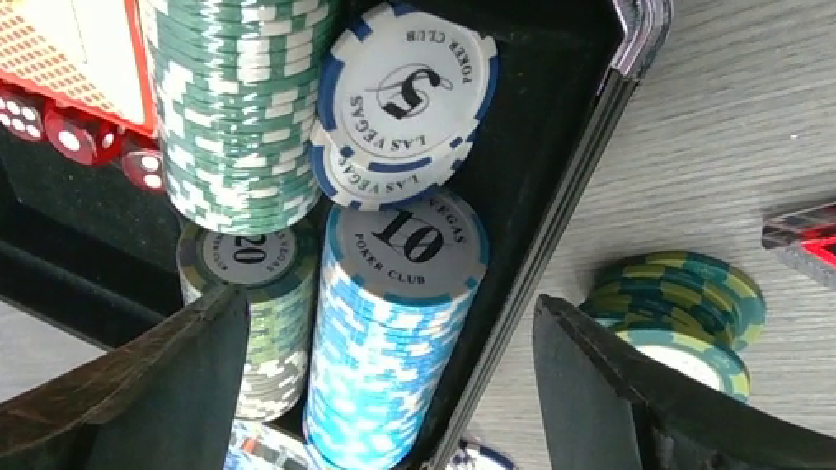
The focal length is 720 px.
**Lateral offset direction of the dice at (88, 141) relative to the TCP: left or right?**
Left.

**Measured only along the gripper's pointing direction, how far away from the fingertips is the dice at (88, 141)?**
6.3 cm.

